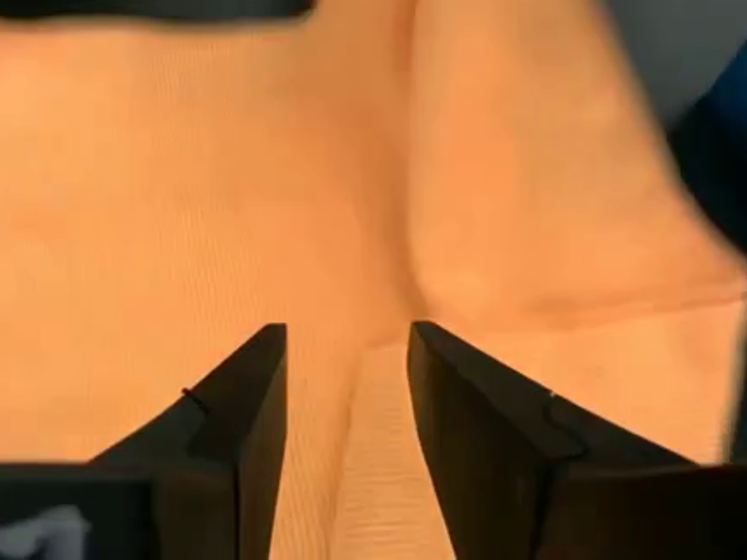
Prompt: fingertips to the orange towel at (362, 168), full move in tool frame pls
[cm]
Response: right: 1.5; up: 0.9; forward: 11.9

